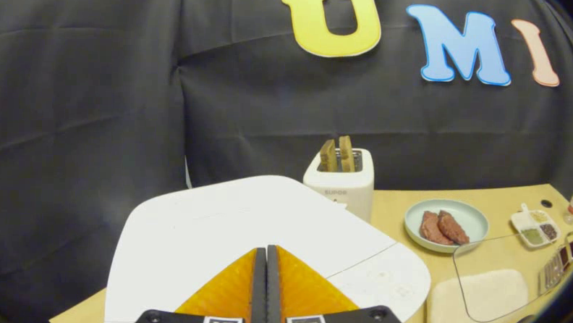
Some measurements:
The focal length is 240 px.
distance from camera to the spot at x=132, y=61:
68 cm.
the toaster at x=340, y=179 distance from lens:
45 cm.
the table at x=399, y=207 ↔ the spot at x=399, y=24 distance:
64 cm.
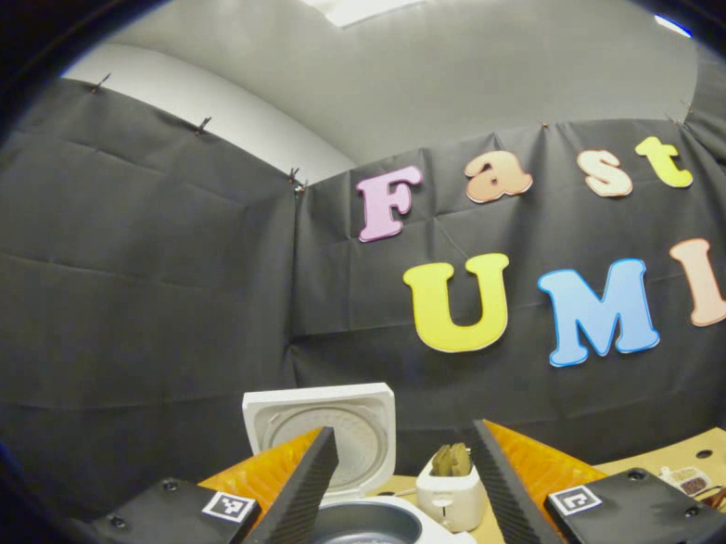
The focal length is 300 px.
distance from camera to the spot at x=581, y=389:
59 cm.
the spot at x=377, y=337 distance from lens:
100 cm.
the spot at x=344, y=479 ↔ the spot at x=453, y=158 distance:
125 cm.
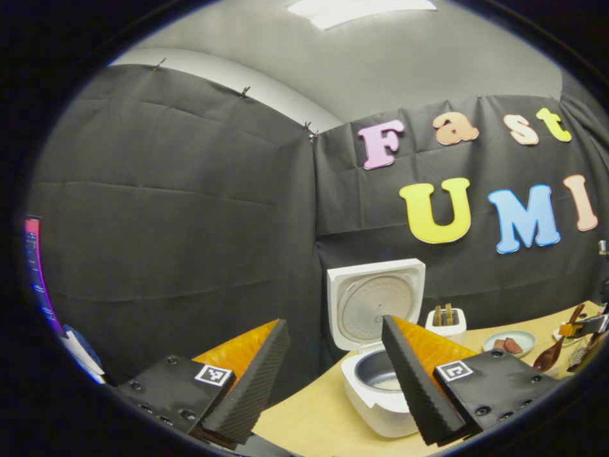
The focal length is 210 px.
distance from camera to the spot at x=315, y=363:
102 cm.
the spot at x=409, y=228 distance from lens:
89 cm.
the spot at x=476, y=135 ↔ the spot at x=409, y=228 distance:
69 cm.
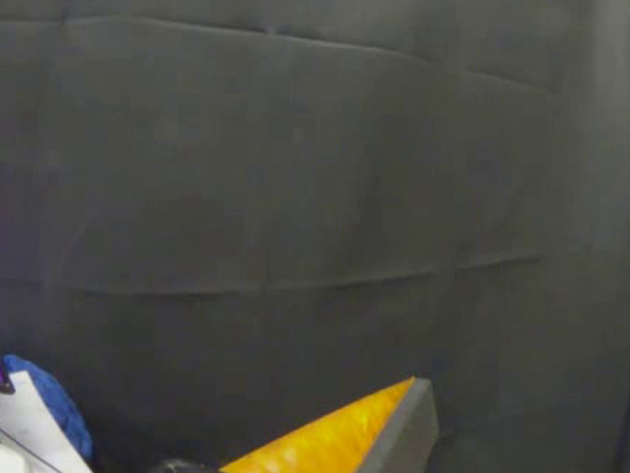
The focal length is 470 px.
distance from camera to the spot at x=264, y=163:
67 cm.
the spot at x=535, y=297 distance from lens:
88 cm.
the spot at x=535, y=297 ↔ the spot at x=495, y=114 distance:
45 cm.
